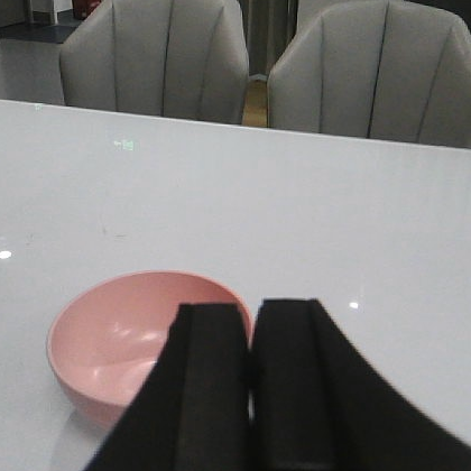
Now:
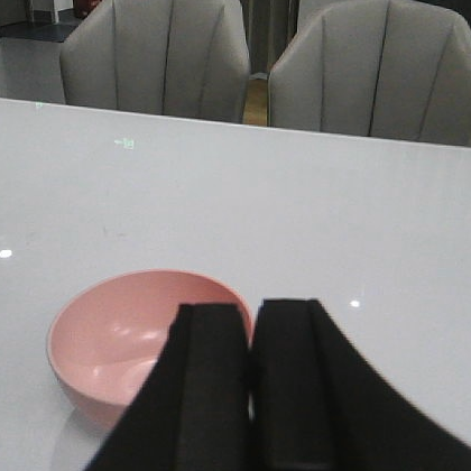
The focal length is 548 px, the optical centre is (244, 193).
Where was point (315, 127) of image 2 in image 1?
[314, 128]
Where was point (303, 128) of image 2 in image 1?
[302, 129]
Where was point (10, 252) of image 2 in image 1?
[10, 253]
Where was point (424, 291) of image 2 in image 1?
[423, 292]
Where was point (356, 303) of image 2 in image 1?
[355, 304]
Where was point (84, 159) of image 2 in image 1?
[84, 161]
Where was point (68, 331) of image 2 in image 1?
[69, 332]
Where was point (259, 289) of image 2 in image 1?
[259, 290]
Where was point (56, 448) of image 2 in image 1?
[56, 448]
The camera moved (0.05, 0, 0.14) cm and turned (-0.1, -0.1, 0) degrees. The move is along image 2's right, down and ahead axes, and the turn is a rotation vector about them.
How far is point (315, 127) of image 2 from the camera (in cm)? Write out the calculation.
Match in image 1: (314, 128)
Lens distortion: small
Corrected for the turn = (314, 128) rotated by (0.1, 0.1, 0) degrees = (315, 127)
Disparity in x = 315 - 315 = 0 px, too small to triangulate
Estimated depth ≈ 128.7 cm
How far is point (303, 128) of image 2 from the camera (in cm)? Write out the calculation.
Match in image 1: (302, 129)
Lens distortion: small
Corrected for the turn = (302, 129) rotated by (0.1, 0.1, 0) degrees = (303, 128)
Disparity in x = 303 - 303 = 0 px, too small to triangulate
Estimated depth ≈ 127.1 cm
